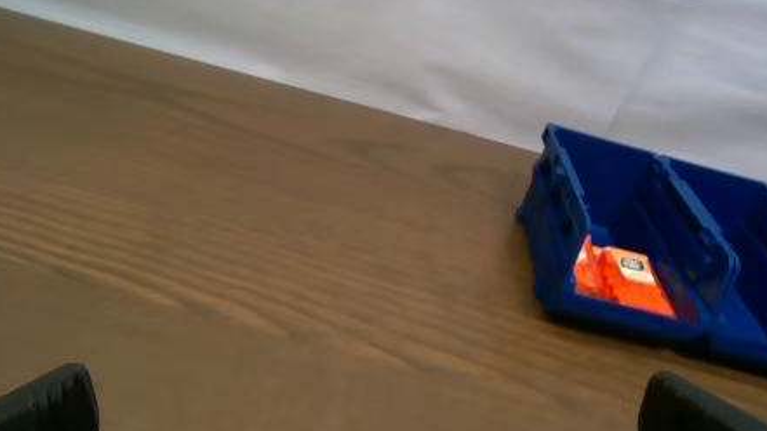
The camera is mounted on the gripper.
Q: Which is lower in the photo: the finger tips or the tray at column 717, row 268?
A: In the photo, the finger tips appear lower than the tray at column 717, row 268.
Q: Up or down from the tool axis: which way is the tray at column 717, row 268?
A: It's down.
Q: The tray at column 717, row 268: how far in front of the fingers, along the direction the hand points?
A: It's 0.240 m.
